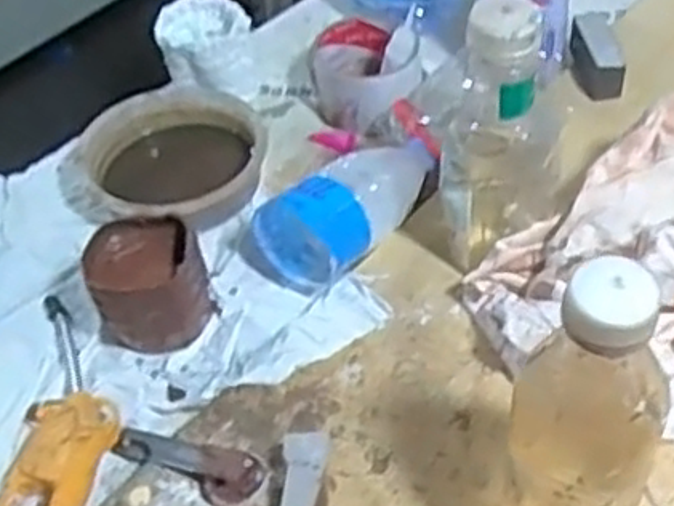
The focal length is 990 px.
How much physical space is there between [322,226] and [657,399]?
11.15 inches

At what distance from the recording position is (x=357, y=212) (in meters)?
0.664

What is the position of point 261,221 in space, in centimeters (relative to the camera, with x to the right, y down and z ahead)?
(-4.4, -2.0, 67.7)

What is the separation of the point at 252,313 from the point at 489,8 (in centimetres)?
27.1

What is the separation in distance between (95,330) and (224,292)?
0.269 feet

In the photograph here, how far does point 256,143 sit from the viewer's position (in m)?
0.740

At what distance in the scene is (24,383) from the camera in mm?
660

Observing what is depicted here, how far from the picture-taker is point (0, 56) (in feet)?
5.669

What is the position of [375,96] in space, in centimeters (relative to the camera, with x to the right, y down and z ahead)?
(3.3, -11.9, 76.6)

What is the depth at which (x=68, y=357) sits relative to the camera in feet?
2.202

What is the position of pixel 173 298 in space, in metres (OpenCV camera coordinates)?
(-0.093, 0.028, 0.640)

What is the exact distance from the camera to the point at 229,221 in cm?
73.8

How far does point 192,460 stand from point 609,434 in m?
0.271

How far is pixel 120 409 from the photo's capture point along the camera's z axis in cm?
62.9

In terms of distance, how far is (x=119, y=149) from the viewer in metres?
0.769

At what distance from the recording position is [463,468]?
1.885 feet
